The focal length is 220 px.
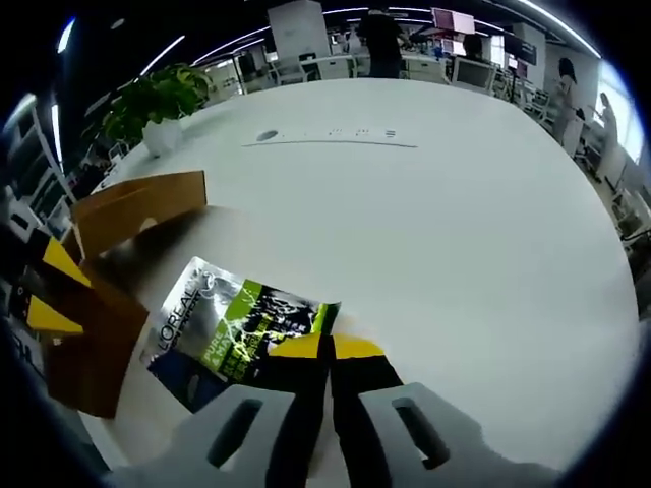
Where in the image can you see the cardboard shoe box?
(112, 295)

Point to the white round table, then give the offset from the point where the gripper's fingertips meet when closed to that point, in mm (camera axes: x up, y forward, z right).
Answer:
[458,224], offset (70, 35, 104)

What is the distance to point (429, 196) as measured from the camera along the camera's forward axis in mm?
188

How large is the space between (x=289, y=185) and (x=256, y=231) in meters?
0.069

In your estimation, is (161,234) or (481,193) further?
(161,234)

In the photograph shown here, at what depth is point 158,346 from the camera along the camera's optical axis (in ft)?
0.414

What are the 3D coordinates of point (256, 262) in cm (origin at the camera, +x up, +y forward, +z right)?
(-1.9, 17.1, -5.8)

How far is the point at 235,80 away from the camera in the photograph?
4.006 metres

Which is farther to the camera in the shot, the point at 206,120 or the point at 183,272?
the point at 206,120

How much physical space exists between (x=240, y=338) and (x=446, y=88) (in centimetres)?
82.0

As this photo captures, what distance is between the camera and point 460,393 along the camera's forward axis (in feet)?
0.276

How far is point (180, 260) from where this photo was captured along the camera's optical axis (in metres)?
0.188

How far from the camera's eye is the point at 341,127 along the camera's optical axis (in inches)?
12.48

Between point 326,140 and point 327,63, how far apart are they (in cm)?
280.8

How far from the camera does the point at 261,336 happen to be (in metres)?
0.128

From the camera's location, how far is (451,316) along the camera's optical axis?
0.385 ft

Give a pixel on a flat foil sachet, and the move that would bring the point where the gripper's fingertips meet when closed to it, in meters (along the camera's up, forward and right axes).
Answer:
[239, 330], offset (-0.008, 0.004, -0.072)

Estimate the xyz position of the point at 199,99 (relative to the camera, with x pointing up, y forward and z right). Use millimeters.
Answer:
(432, 463, -386)

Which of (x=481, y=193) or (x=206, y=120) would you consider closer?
(x=481, y=193)

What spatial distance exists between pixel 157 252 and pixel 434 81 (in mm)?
2958
